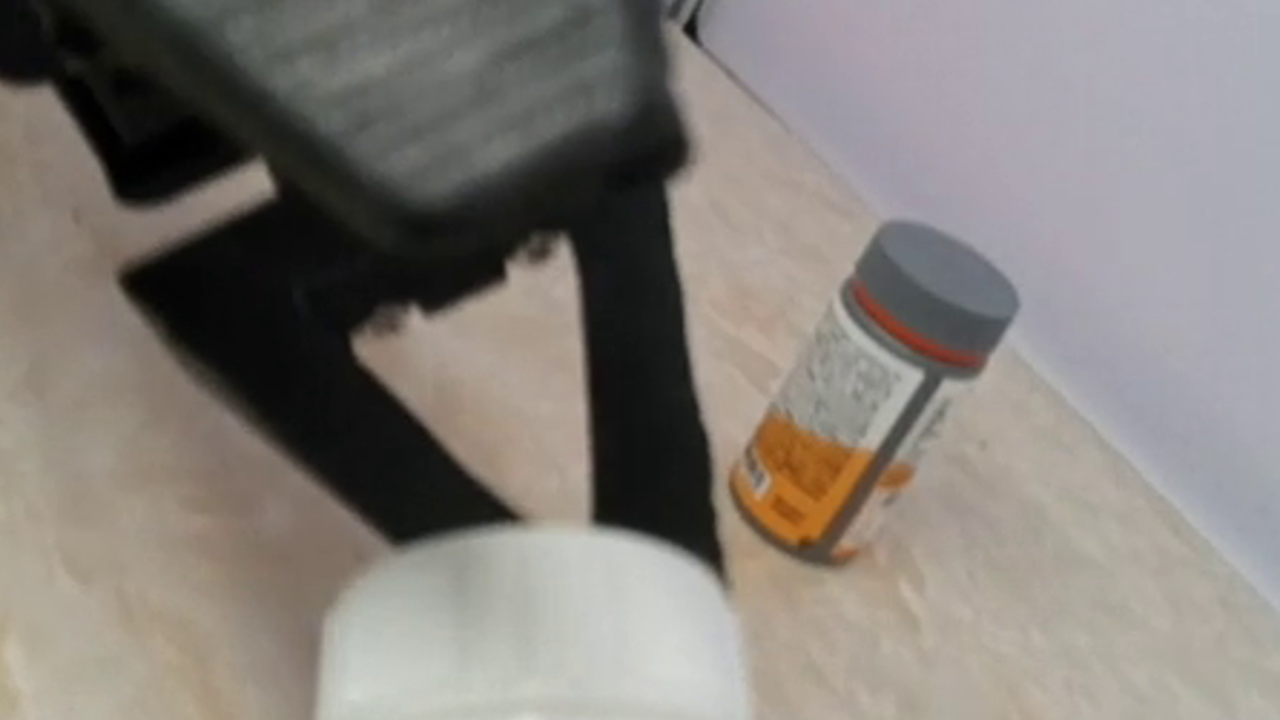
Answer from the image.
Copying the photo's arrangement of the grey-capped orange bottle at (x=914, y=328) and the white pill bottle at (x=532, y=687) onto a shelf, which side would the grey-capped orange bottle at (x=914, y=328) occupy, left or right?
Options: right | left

right

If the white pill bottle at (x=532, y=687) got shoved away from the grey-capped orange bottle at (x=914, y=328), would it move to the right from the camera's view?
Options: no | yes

no

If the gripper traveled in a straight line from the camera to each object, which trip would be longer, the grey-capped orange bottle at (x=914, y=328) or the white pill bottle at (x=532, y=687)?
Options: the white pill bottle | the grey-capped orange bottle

the grey-capped orange bottle

